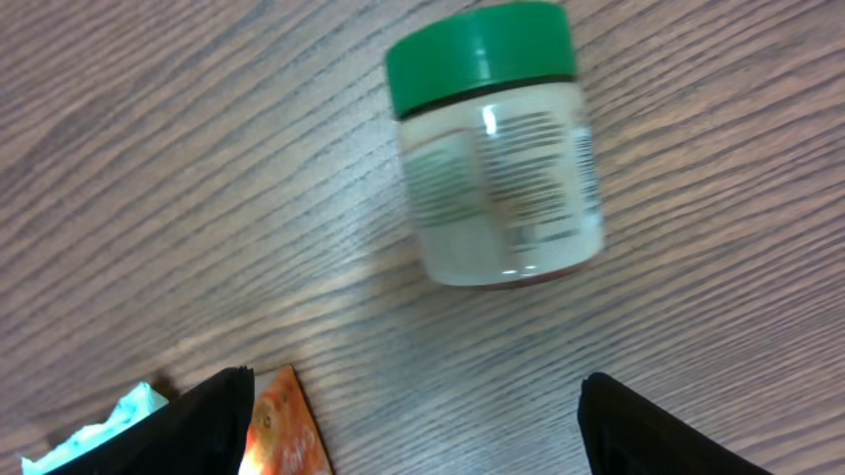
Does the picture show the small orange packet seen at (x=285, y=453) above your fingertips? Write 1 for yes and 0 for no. 0
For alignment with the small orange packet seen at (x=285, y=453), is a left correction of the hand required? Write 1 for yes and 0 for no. 1
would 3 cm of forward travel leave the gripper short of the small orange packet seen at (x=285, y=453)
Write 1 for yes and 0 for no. 1
